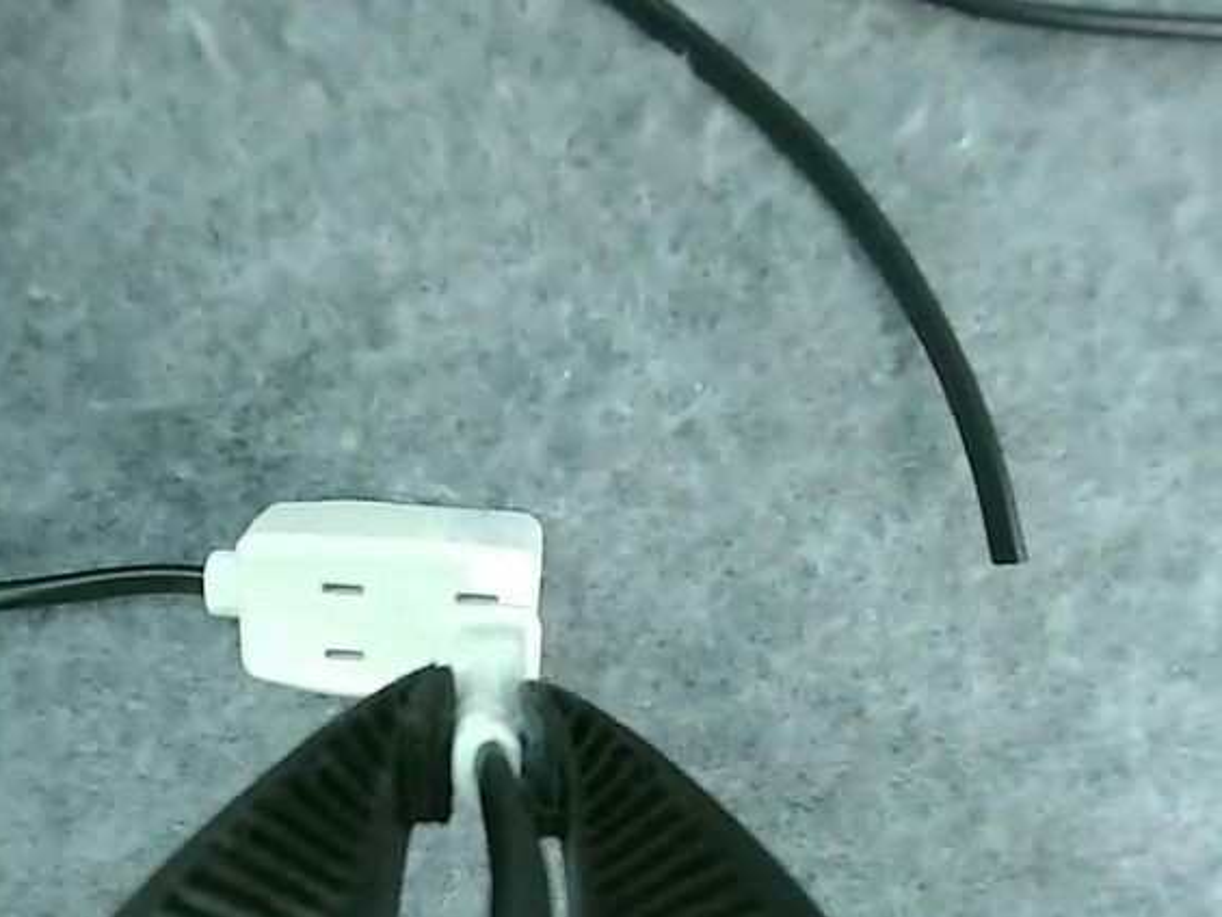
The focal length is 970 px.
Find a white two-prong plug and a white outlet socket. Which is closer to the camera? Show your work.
White two-prong plug: pixel (485, 686), depth ≈ 13.2 cm
White outlet socket: pixel (392, 593), depth ≈ 15.3 cm
Depths: 13.2 < 15.3
Closer: white two-prong plug
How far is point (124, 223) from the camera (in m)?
0.149
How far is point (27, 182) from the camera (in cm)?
14.7
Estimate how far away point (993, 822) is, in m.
0.186
